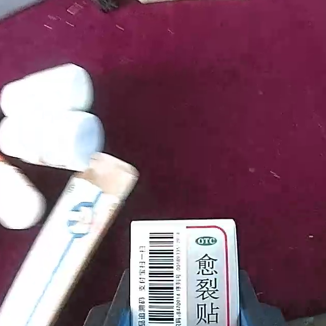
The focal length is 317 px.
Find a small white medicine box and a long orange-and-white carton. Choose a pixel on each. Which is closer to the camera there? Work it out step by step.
Small white medicine box: at (183, 290), depth ≈ 9.4 cm
Long orange-and-white carton: at (60, 259), depth ≈ 15.3 cm
Compare the depths: 9.4 < 15.3
Answer: small white medicine box
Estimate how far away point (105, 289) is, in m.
0.16
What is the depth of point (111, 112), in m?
0.20
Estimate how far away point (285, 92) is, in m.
0.18
